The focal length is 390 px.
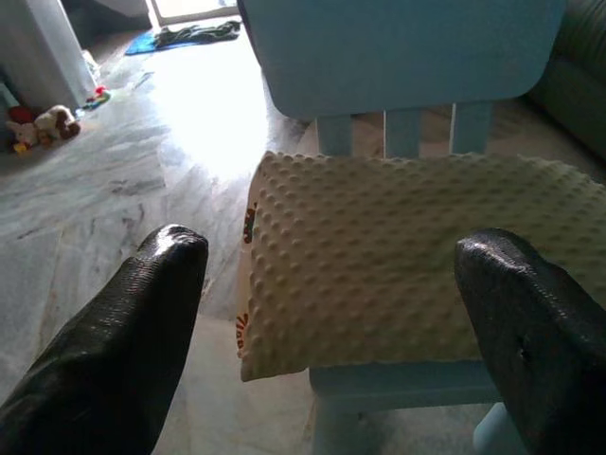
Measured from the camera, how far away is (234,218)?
1.067 metres

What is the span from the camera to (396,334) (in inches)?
13.77

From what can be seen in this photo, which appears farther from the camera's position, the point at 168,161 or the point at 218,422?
the point at 168,161

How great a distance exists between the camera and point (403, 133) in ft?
1.675

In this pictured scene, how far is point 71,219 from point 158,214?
0.903ft

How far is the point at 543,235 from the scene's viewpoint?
378 mm

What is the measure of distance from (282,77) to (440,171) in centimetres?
21.9

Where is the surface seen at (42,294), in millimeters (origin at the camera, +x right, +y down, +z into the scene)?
(-652, 163, 947)

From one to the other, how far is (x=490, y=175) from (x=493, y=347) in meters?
0.399

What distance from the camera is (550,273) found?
72mm

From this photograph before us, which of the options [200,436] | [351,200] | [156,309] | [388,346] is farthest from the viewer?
[200,436]

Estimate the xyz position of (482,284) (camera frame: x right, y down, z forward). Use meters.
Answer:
(0.039, 0.013, 0.087)

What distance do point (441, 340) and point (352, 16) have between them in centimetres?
35.7

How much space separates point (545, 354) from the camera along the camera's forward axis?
0.065m

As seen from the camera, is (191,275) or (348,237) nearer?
(191,275)

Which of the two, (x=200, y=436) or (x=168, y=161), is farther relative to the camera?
(x=168, y=161)

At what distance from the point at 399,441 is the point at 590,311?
2.211 feet

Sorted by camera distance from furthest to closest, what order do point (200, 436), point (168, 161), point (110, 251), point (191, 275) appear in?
1. point (168, 161)
2. point (110, 251)
3. point (200, 436)
4. point (191, 275)

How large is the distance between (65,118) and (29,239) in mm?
656

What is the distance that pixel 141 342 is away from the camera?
0.216 feet

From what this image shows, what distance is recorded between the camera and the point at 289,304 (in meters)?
0.367

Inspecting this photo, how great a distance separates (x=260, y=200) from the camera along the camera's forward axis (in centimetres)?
46.2

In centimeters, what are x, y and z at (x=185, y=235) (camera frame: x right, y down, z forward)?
(-3.0, 0.2, 9.6)
